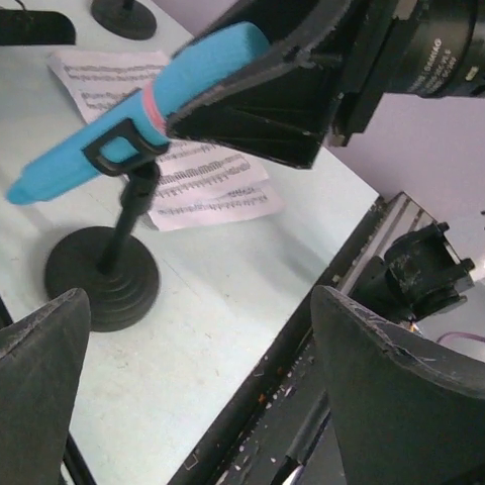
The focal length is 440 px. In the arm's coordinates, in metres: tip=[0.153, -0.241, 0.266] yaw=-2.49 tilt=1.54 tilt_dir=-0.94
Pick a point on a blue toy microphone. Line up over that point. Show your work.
Blue toy microphone: pixel (220, 55)
Going straight down, the gripper lands at: (72, 454)
Error right in the image ≈ 0.004 m
Error up in the image ≈ 0.129 m
Image right, in the arm's axes = (cos(yaw), sin(yaw)) = (cos(-2.49), sin(-2.49)) = (-0.795, -0.606)
Image up, in the arm's axes = (-sin(yaw), cos(yaw)) = (0.606, -0.795)
Move = error right · image right + error up · image up = 0.004 · (-0.795, -0.606) + 0.129 · (0.606, -0.795) = (0.075, -0.105) m
Goal = tip + move = (0.153, -0.241) + (0.075, -0.105) = (0.228, -0.346) m
Distance to move = √(0.075² + (-0.105)²) = 0.129 m
Lined up before moving (within 0.02 m)? 0.129 ≥ 0.02, so no
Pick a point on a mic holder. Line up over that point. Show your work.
Mic holder: pixel (101, 262)
Going straight down, the gripper lands at: (72, 454)
Error right in the image ≈ -0.008 m (measured in the arm's xy plane; from this camera angle, the point appears right of the landing spot)
Error up in the image ≈ 0.158 m
Image right, in the arm's axes = (cos(yaw), sin(yaw)) = (cos(-2.49), sin(-2.49)) = (-0.795, -0.606)
Image up, in the arm's axes = (-sin(yaw), cos(yaw)) = (0.606, -0.795)
Move = error right · image right + error up · image up = -0.008 · (-0.795, -0.606) + 0.158 · (0.606, -0.795) = (0.102, -0.121) m
Goal = tip + move = (0.153, -0.241) + (0.102, -0.121) = (0.255, -0.362) m
Distance to move = √(0.102² + (-0.121)²) = 0.158 m
Lined up before moving (within 0.02 m)? 0.158 ≥ 0.02, so no
